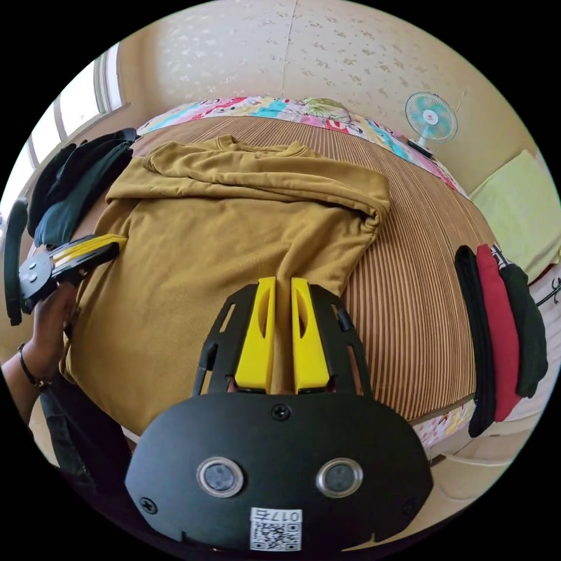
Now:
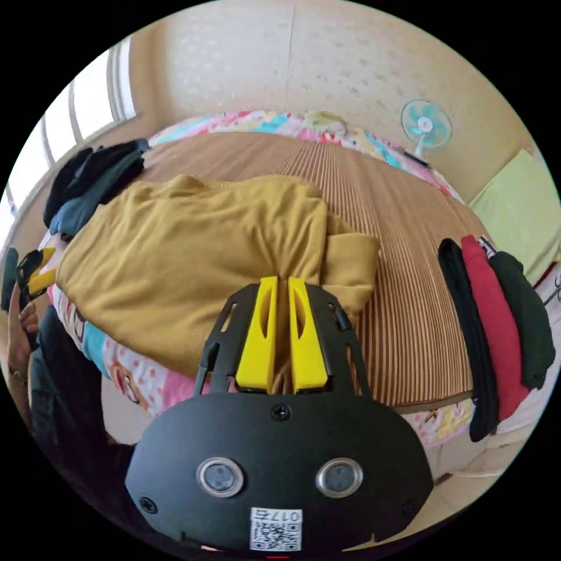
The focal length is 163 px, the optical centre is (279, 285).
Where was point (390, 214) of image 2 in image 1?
[409, 213]
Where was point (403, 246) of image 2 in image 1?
[424, 251]
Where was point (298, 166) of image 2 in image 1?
[308, 155]
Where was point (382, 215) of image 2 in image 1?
[402, 215]
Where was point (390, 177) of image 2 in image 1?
[401, 169]
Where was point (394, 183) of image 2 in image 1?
[406, 177]
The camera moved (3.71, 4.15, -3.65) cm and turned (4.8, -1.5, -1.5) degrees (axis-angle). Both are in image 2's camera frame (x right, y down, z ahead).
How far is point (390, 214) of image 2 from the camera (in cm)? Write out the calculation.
In image 1: (409, 213)
Lens distortion: too large to triangulate
Estimated depth ≈ 33.0 cm
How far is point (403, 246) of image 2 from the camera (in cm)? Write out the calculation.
In image 1: (424, 251)
Lens distortion: too large to triangulate
Estimated depth ≈ 28.0 cm
